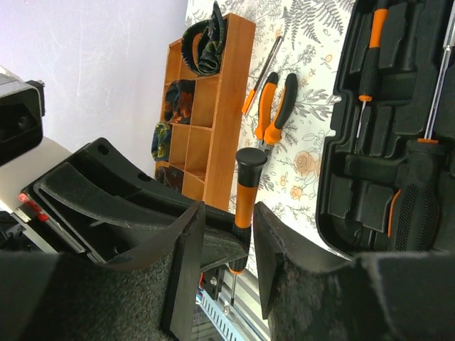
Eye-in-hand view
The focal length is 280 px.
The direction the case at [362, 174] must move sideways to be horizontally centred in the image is left.
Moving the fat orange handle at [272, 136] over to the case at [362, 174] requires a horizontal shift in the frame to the right.
